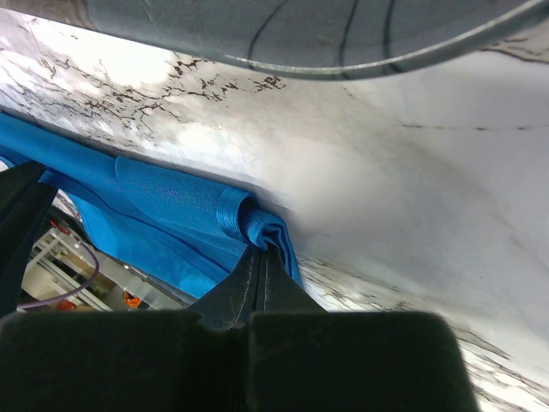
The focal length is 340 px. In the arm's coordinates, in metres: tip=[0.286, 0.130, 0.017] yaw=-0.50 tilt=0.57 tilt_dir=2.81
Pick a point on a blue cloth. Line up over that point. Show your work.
Blue cloth: at (207, 232)
Spot straight below the gripper: (269, 243)
Error right in the picture ≈ -0.023 m
Error up in the picture ≈ 0.008 m
Picture right, in the arm's axes = (cos(yaw), sin(yaw)) = (cos(-0.50), sin(-0.50)) = (0.878, -0.479)
Picture up, in the arm's axes = (-sin(yaw), cos(yaw)) = (0.479, 0.878)
Move = error right · picture right + error up · picture up = -0.023 · (0.878, -0.479) + 0.008 · (0.479, 0.878) = (-0.016, 0.018) m
Goal = tip + move = (0.286, 0.130) + (-0.016, 0.018) = (0.270, 0.148) m
Length of the move = √((-0.016)² + 0.018²) = 0.024 m
Lined up to begin with (within 0.02 m)? 0.024 ≥ 0.02, so no
